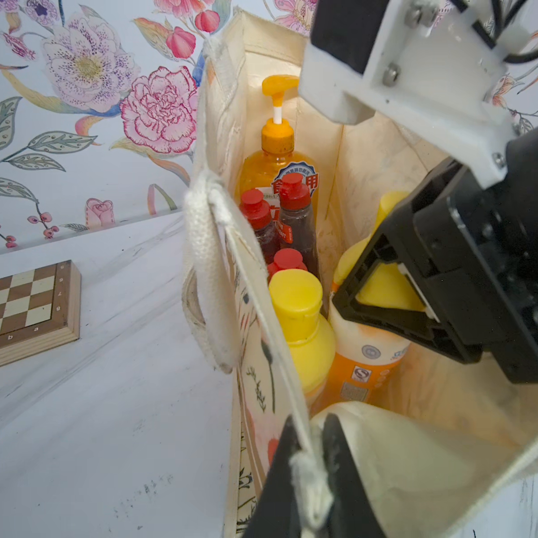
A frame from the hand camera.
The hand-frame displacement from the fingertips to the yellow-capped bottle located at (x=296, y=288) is 0.9 cm left, 1.1 cm up and 6.3 cm forward.
